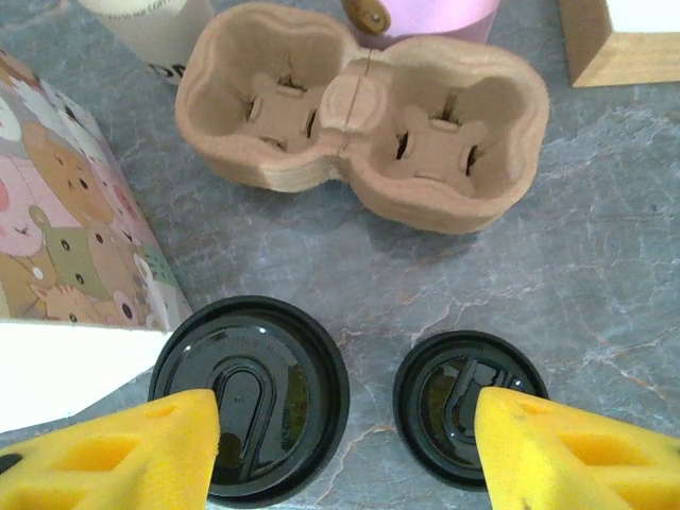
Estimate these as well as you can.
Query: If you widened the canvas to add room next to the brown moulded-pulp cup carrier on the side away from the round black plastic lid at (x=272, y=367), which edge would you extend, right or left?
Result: right
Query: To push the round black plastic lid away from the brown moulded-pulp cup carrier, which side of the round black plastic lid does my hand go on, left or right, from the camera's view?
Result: right
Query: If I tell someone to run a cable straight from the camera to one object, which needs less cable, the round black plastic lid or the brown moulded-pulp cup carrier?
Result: the round black plastic lid
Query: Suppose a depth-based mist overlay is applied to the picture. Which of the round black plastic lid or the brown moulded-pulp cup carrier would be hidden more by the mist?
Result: the brown moulded-pulp cup carrier
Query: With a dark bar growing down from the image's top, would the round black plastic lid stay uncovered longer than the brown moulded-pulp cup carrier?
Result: yes
